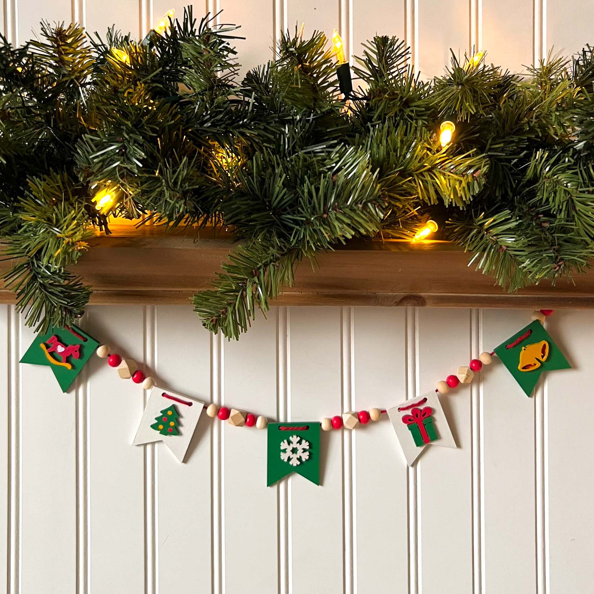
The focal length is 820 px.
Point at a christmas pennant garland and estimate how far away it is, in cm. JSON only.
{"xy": [295, 438], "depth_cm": 56.8}
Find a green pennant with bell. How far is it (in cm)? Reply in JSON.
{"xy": [530, 355], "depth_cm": 57.9}
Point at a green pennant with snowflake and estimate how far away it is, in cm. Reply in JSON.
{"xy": [293, 451], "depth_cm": 56.9}
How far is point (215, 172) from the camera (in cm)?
49.0
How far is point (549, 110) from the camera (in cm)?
50.1
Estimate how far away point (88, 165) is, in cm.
46.7
